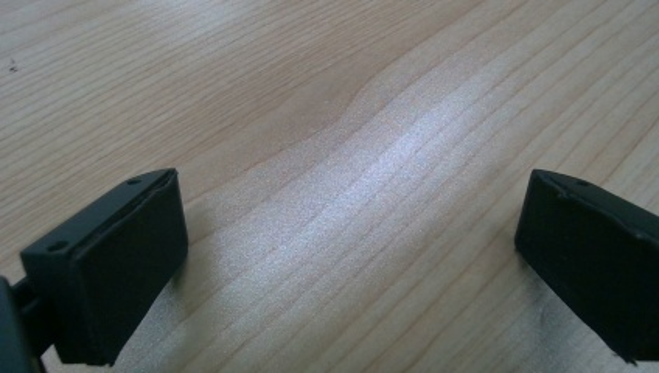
Find the distance between point <409, 338> and the camera. Answer: Roughly 8.7 cm.
distance from camera to point <555, 254>? Answer: It's roughly 7.5 cm from the lens.
What's the camera depth reading for point <160, 148>? Answer: Its depth is about 10.7 cm.
i need the depth for point <257, 94> Answer: Estimated at 11.6 cm.
